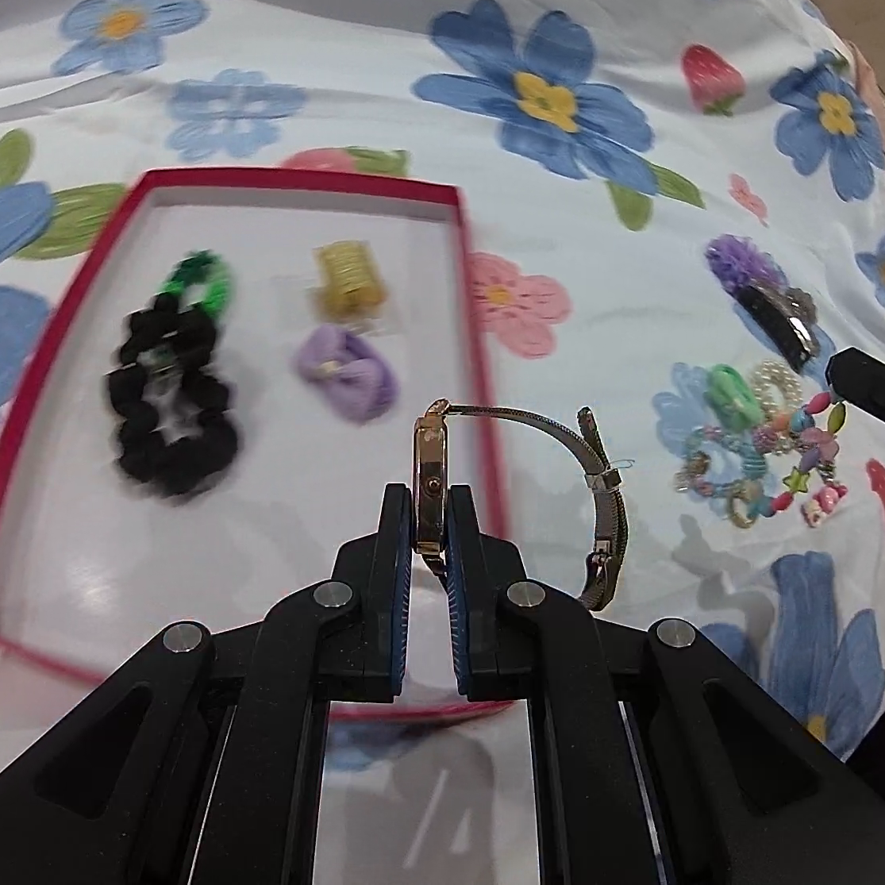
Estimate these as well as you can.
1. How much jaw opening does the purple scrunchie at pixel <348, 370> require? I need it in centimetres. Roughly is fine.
3cm
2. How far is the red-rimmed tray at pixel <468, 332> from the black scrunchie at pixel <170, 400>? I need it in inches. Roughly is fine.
6in
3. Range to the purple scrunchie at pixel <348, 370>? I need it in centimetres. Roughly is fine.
22cm
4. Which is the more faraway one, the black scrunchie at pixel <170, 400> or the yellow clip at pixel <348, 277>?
the yellow clip
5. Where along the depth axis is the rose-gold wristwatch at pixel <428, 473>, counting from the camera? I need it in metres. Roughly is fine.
0.12m
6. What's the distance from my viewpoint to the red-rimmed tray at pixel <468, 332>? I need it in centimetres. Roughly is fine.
25cm
